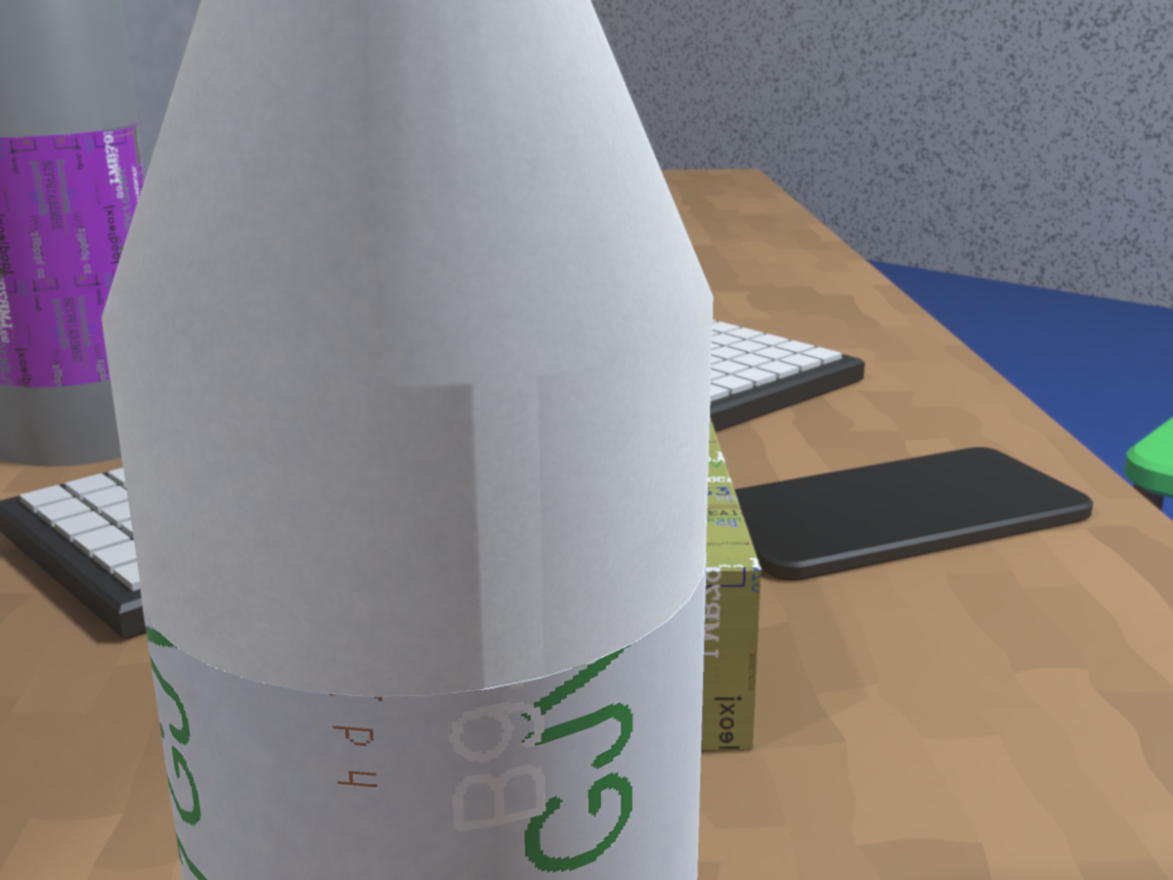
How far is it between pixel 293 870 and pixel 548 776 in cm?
3.3

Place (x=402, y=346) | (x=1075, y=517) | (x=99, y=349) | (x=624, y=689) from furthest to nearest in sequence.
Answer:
(x=99, y=349)
(x=1075, y=517)
(x=624, y=689)
(x=402, y=346)

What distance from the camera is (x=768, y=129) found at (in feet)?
13.642

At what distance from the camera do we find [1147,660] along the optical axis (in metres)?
0.437

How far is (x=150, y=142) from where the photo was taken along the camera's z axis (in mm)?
3618

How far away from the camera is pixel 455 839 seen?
148 millimetres

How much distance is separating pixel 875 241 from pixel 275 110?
403.2 cm

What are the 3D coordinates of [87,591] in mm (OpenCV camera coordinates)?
(-183, 55, 469)

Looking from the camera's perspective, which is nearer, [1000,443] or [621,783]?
[621,783]

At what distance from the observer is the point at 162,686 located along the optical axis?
15.9 cm

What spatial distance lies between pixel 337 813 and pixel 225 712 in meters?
0.018

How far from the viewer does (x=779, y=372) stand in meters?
0.688

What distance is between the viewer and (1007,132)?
3.634 meters

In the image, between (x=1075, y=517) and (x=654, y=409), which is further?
(x=1075, y=517)

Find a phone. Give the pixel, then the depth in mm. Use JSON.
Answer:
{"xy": [901, 510], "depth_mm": 536}

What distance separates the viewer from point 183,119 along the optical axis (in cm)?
14.0

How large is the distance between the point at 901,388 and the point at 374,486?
61.5 centimetres

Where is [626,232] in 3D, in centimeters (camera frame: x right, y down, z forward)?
(0.4, -2.3, 14.1)
